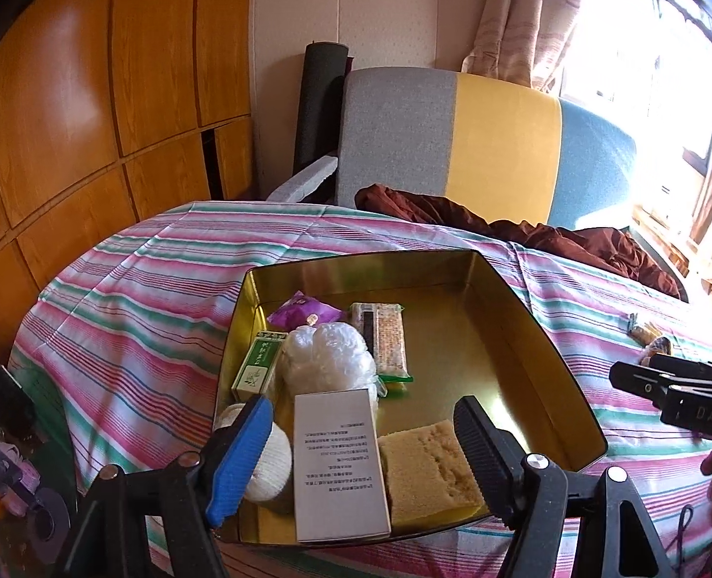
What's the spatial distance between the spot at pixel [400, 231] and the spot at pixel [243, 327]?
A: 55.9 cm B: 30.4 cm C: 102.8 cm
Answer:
B
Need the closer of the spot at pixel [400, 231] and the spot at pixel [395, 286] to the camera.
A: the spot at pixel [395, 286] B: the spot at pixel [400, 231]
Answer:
A
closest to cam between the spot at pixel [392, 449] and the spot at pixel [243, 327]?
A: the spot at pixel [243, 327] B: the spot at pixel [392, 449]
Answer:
B
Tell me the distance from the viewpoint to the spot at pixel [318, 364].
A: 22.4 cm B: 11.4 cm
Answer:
A
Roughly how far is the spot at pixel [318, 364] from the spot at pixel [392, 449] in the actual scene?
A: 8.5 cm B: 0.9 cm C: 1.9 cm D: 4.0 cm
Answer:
A
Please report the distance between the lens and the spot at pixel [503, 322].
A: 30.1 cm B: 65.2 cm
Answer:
A
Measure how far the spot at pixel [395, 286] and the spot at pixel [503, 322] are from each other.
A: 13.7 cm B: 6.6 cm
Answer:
A
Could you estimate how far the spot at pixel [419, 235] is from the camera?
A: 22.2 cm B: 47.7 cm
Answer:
B
